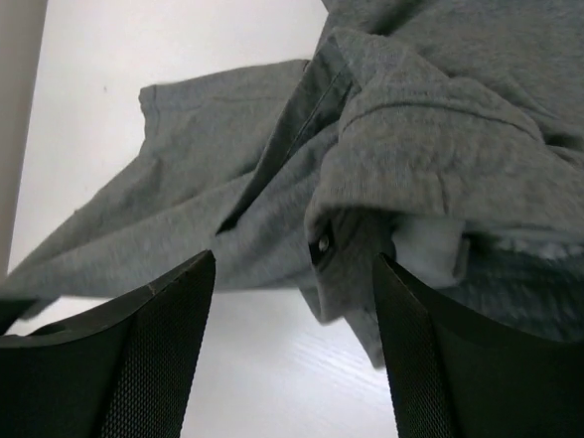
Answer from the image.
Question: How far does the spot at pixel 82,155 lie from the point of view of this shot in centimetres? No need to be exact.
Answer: about 47 cm

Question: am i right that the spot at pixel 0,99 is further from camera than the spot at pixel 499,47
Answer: yep

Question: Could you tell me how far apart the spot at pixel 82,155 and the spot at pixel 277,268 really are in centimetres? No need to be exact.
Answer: about 35 cm

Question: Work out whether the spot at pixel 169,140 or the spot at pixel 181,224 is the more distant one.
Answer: the spot at pixel 169,140

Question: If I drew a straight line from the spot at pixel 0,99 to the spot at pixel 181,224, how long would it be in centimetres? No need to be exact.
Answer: about 47 cm

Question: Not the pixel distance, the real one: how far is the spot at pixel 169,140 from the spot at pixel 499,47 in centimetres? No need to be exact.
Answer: about 27 cm

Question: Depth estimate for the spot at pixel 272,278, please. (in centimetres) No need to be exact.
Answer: about 24 cm

